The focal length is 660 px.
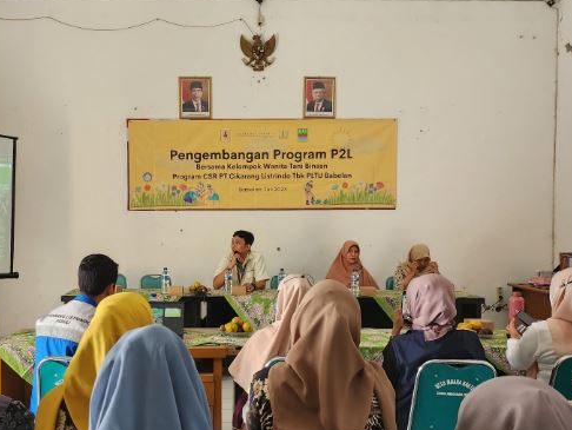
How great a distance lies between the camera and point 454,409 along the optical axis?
2985 millimetres

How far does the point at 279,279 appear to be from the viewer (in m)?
6.45

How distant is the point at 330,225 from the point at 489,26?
2.67m

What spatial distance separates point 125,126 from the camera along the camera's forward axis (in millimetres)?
6836

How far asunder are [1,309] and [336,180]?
3.77 m

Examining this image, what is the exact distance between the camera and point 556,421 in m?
1.31

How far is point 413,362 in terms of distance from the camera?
10.2 feet

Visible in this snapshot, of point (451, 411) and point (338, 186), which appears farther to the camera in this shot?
point (338, 186)

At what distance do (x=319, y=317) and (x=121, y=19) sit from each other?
5.58 m

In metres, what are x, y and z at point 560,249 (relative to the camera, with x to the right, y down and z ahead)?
(2.86, 0.36, 7.14)

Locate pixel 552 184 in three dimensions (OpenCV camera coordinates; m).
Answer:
(2.83, -0.32, 7.31)

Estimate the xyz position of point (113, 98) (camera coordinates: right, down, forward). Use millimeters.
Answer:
(-1801, -1217, 6827)

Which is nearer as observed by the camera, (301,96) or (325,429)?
(325,429)

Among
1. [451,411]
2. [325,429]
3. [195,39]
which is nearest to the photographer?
[325,429]

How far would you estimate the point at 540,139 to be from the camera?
728cm

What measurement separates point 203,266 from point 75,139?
188cm

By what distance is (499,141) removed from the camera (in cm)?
723

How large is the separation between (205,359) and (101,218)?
343 cm

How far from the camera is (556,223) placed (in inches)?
286

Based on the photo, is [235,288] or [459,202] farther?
[459,202]

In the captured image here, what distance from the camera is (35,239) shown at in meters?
6.79

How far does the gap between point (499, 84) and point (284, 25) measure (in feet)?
7.74

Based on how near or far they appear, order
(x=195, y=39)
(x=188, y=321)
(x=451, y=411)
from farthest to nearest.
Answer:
(x=195, y=39) > (x=188, y=321) > (x=451, y=411)
